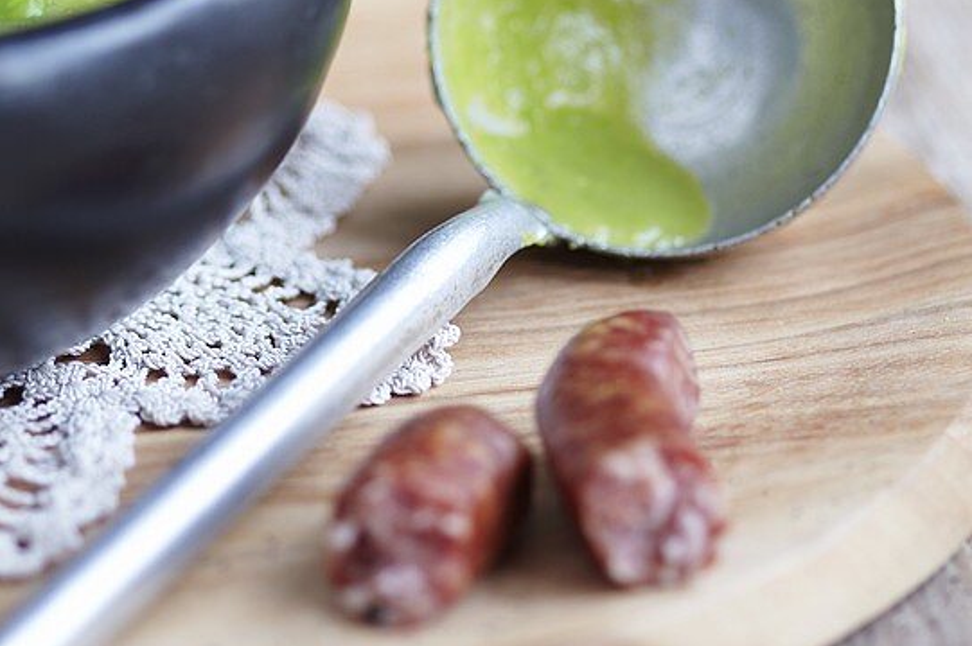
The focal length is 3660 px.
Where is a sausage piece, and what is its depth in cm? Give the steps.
Location: (633, 449)
Edge pixels: (604, 320), (660, 585)
Span in pixels = √((660 - 604)² + (585 - 320)²) = 271 px
Actual span ≈ 4.5 cm
Depth = focal length × actual span / span in pixels = 3660 × 4.5 / 271 = 60.8 cm
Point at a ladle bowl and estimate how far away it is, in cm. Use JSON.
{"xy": [662, 26], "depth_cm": 74.5}
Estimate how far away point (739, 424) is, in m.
0.655
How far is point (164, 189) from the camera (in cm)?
62.0
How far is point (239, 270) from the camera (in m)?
0.705
